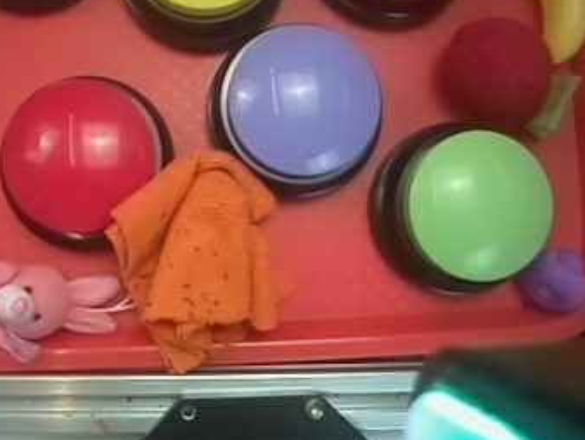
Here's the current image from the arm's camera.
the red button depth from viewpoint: 254 millimetres
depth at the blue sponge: blue sponge not found
